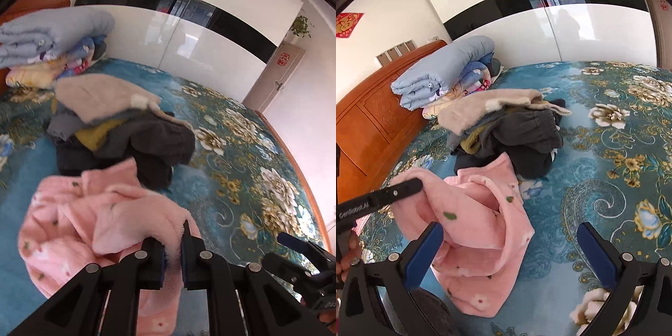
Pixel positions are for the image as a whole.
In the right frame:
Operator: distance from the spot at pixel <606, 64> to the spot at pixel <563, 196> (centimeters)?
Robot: 110.9
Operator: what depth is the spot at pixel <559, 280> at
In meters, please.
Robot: 0.220
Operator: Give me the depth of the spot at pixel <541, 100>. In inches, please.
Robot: 21.8
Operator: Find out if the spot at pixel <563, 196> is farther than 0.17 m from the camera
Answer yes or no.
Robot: yes
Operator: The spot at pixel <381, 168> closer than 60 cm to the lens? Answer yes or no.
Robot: no
